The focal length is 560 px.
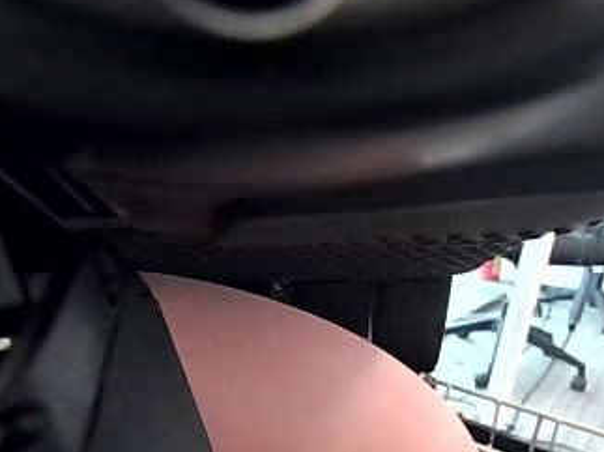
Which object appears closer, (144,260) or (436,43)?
(436,43)

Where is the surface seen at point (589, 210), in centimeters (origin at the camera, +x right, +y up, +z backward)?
(3.4, 0.2, -6.7)

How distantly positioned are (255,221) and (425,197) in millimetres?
19

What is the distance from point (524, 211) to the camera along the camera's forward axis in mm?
66

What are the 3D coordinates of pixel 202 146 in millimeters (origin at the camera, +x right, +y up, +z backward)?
(-10, 7, -57)

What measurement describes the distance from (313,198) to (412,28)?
0.065 feet

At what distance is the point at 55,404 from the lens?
5.1cm

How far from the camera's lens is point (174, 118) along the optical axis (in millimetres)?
55

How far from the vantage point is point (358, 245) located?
75 mm

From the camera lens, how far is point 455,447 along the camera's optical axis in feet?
0.364

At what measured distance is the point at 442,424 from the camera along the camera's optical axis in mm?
110

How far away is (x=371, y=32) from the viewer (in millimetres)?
51

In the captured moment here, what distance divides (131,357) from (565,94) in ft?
0.169

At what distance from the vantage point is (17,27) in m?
0.048

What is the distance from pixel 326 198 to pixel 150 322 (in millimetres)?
25

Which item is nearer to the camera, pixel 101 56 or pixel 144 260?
pixel 101 56

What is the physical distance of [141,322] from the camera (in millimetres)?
65

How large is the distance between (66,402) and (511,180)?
0.051 m

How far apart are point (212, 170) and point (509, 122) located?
0.030 meters

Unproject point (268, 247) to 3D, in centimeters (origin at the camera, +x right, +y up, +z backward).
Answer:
(-0.4, -0.3, -7.5)

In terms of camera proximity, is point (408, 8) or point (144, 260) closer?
point (408, 8)
